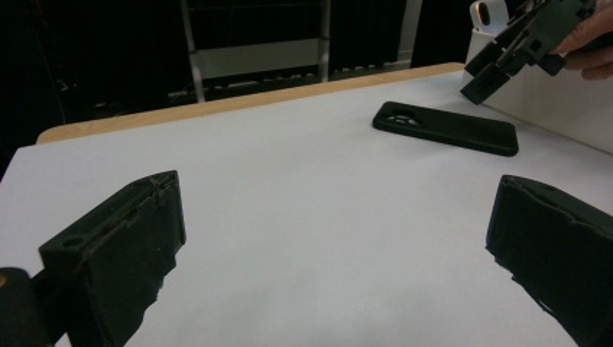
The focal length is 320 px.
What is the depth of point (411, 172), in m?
0.32
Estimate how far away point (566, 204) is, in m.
0.07
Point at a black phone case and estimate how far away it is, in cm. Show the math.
Position in the image: (469, 132)
Edge pixels: (377, 113), (516, 141)
Size in pixels = sqrt((516 - 377)**2 + (141 - 113)**2) = 142 px
Physical size ~ 16.1 cm
Depth = focal length * physical size / size in pixels = 320 * 16.1 / 142 = 36.3 cm
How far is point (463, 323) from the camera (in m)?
0.19
